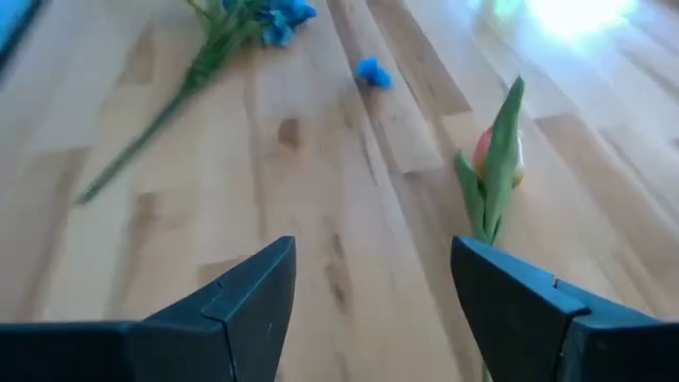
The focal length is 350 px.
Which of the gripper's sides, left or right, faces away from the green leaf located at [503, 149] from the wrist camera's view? left
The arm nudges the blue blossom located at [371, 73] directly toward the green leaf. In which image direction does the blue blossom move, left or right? right
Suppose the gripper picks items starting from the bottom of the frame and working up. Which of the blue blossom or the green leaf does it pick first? the green leaf
